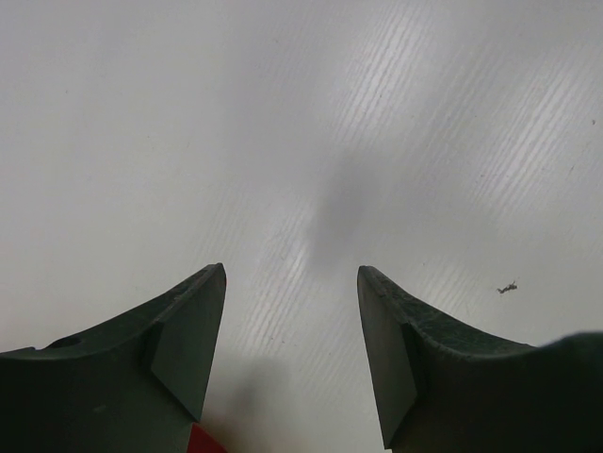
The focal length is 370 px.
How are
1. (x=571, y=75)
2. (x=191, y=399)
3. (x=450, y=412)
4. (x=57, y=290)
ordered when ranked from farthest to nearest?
(x=57, y=290), (x=571, y=75), (x=191, y=399), (x=450, y=412)

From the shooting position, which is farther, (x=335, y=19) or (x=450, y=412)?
(x=335, y=19)

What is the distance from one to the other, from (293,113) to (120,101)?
0.134 m

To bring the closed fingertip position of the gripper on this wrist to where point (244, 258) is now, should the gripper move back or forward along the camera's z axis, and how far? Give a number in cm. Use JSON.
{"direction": "forward", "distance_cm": 11.9}

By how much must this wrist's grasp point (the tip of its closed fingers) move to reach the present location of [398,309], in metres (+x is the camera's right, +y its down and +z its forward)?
(0.030, 0.004, -0.054)

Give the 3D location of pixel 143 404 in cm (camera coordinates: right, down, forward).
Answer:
(-3.3, 3.6, 7.5)

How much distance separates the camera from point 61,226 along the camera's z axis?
0.290 m

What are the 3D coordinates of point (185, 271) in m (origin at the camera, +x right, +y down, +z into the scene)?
(-0.089, 0.030, 0.276)

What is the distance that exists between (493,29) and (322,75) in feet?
0.364

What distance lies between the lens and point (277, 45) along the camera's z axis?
0.831ft

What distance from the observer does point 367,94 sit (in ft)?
0.807

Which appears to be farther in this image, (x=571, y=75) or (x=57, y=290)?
(x=57, y=290)

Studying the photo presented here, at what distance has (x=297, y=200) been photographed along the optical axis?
0.850 ft

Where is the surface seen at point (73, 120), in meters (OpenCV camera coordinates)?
(-0.179, -0.086, 0.282)

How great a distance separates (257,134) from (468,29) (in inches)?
6.02

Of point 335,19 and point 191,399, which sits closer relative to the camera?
point 191,399

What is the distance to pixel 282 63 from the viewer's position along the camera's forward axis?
25.4 centimetres

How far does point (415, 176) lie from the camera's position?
0.804 ft

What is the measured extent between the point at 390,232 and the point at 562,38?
6.25 inches

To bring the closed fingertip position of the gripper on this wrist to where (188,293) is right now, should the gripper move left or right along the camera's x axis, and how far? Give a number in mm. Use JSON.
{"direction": "left", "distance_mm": 28}

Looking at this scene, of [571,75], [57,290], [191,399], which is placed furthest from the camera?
[57,290]

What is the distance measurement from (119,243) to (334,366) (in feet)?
0.615

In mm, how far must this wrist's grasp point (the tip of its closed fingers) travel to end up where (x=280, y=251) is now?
115

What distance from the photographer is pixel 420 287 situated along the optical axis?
250mm

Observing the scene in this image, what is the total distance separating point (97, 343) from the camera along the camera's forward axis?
7.2 cm

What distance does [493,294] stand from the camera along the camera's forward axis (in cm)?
24.2

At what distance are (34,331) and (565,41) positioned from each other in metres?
0.438
